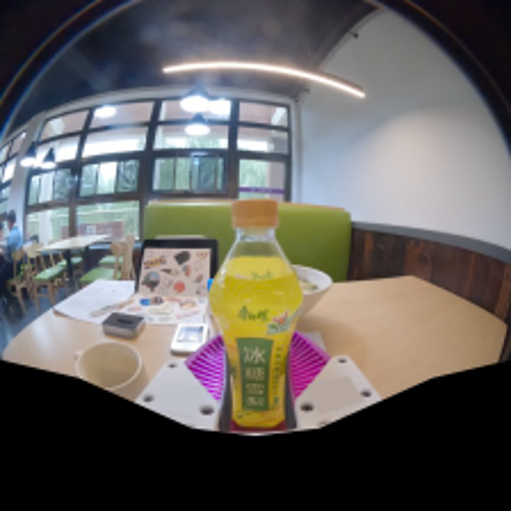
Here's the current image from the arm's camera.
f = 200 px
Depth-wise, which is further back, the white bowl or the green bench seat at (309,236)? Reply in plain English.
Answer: That would be the green bench seat.
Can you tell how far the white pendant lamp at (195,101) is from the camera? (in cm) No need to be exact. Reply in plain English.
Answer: I'd say 141 centimeters.
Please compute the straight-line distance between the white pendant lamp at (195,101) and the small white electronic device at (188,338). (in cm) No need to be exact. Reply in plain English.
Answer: Around 201 centimeters, point to point.
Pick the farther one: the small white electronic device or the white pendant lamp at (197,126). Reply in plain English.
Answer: It's the white pendant lamp.
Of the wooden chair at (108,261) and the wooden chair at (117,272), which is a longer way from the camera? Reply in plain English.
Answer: The wooden chair at (108,261) is the more distant one.
